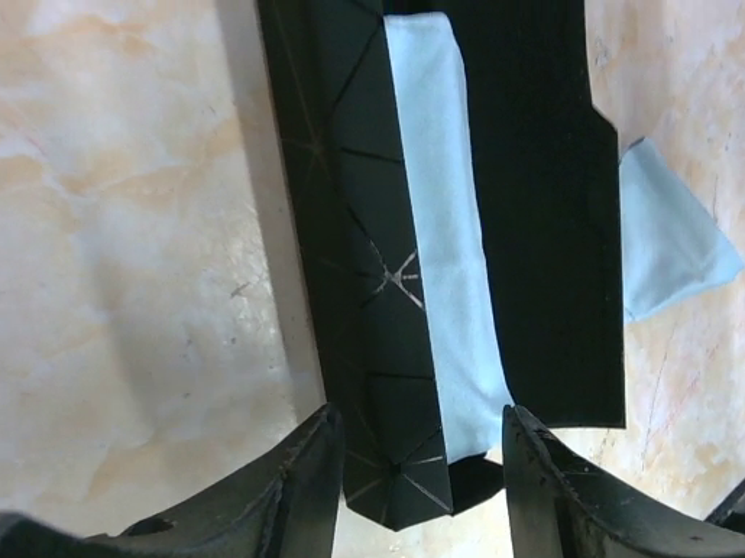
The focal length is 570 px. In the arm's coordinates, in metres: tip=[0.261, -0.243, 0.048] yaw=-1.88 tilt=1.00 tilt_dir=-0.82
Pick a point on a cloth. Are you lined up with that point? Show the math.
Cloth: at (677, 253)
Going straight down, the gripper lands at: (413, 418)
Offset right in the picture ≈ 0.164 m
Offset up in the picture ≈ 0.058 m
Picture right, in the arm's axes = (cos(yaw), sin(yaw)) = (cos(-1.88), sin(-1.88)) = (-0.304, -0.953)
Picture up, in the arm's axes = (-sin(yaw), cos(yaw)) = (0.953, -0.304)
Move = offset right × picture right + offset up × picture up = 0.164 × (-0.304, -0.953) + 0.058 × (0.953, -0.304) = (0.005, -0.174) m
Target = tip + move = (0.261, -0.243) + (0.005, -0.174) = (0.266, -0.417) m
Distance to move = √(0.005² + (-0.174)²) = 0.174 m
Lined up (within 0.02 m)? 0.174 ≥ 0.02, so no
